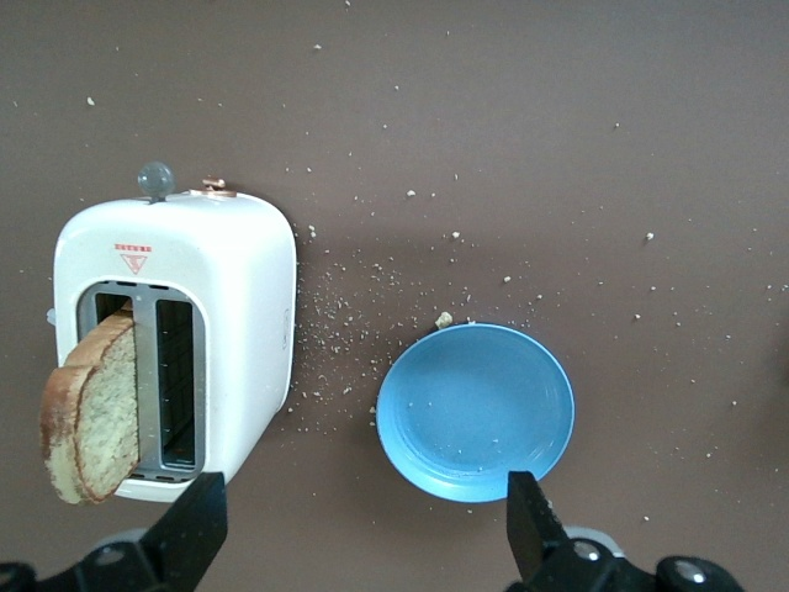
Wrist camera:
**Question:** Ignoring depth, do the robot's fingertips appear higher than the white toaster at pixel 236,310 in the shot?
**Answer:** no

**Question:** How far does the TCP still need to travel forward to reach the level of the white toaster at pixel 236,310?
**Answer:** 16.3 cm

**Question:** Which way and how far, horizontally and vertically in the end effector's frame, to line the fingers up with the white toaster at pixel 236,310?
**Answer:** 10.0 cm to the left, 4.2 cm up

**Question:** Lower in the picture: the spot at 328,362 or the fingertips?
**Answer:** the fingertips

